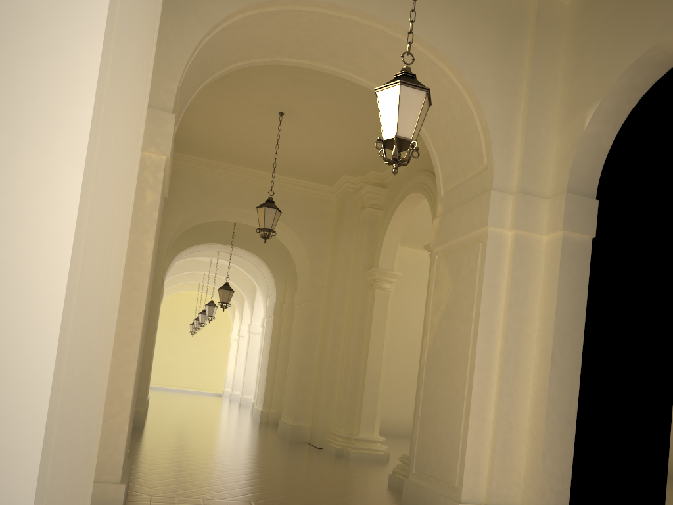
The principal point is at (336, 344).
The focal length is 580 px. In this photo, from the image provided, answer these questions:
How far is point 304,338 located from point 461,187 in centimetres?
792

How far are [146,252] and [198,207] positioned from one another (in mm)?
8984

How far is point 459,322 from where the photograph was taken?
699cm

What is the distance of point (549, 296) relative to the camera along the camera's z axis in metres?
6.53

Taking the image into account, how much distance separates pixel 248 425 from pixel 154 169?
12.7 meters

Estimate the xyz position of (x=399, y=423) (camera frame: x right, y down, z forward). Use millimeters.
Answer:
(2233, 2795, 20265)

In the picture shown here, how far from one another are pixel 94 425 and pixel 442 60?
240 inches

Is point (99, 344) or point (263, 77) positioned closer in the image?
point (99, 344)

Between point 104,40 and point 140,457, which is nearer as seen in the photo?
point 104,40

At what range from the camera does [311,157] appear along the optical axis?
1305 centimetres

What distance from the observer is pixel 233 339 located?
35222mm

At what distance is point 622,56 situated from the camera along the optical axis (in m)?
5.92

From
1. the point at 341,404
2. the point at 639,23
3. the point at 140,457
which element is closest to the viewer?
the point at 639,23

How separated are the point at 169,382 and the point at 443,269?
34.4m

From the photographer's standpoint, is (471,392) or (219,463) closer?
(471,392)

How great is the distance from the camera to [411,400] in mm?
20420

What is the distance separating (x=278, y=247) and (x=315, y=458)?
9.33 meters

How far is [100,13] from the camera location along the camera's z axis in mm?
1213

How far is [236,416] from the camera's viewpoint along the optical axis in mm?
20628

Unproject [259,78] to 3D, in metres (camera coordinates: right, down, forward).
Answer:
(-1.31, -4.54, 9.85)

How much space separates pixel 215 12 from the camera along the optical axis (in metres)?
5.79

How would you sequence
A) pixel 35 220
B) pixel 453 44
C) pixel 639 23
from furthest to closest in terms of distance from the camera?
1. pixel 453 44
2. pixel 639 23
3. pixel 35 220

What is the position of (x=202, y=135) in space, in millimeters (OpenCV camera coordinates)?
(-2917, -4546, 12551)
